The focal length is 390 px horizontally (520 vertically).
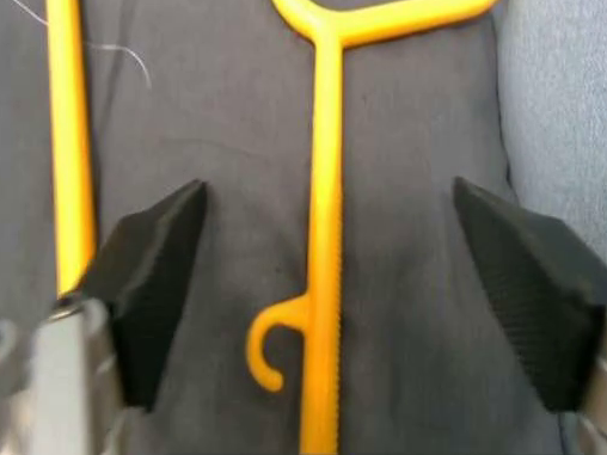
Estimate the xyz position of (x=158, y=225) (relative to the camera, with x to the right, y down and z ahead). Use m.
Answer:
(-0.040, -0.001, 0.107)

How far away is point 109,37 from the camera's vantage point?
0.508ft

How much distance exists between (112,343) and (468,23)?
170 millimetres

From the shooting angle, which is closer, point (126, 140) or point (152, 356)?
point (152, 356)

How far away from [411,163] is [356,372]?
0.217 ft

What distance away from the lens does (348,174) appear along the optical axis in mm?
156

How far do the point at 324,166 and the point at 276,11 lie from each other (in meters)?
0.060

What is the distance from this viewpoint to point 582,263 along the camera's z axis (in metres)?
0.092

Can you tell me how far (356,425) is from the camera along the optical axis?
13.8cm

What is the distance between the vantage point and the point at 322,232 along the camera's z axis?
0.140m

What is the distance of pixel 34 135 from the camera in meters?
0.141

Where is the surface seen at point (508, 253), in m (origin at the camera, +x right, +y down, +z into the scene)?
(0.056, 0.005, 0.107)

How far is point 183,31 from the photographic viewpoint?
0.522 feet

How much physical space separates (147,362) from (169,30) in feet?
0.361

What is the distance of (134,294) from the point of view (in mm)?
87

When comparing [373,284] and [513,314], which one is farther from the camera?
[373,284]

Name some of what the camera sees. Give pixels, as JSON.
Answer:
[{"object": "slim yellow hanger", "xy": [325, 131]}]

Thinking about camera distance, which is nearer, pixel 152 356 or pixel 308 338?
pixel 152 356
